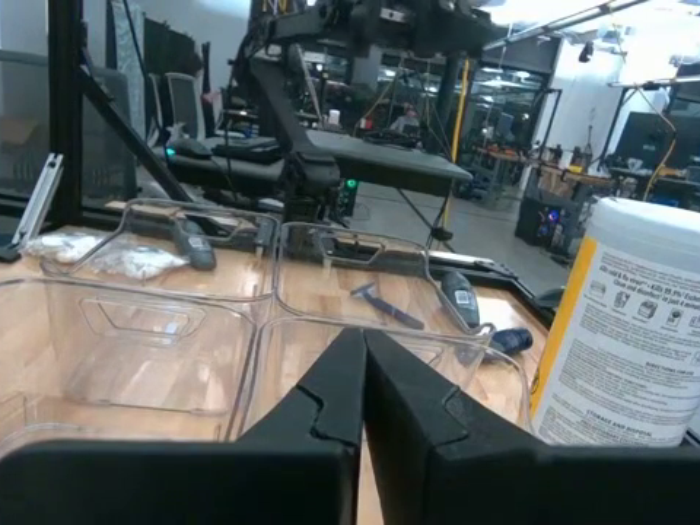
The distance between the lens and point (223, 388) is 35cm.
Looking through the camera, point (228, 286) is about 60cm away.
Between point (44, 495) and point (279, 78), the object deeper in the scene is point (279, 78).
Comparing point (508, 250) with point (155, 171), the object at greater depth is point (508, 250).
